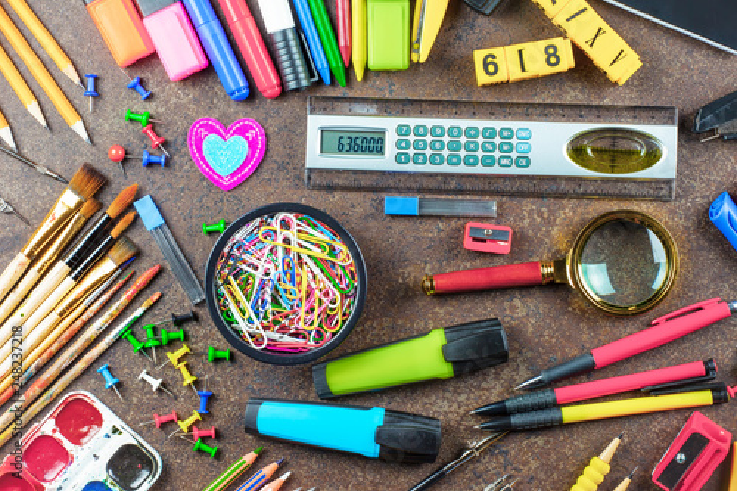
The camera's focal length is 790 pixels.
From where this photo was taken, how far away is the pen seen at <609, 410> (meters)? 0.443
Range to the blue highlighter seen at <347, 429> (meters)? 0.436
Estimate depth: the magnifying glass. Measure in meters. 0.446
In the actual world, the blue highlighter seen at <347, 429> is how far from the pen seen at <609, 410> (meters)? 0.148
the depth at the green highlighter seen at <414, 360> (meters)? 0.441
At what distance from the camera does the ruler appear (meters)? 0.456
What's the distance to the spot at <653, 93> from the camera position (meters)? 0.460
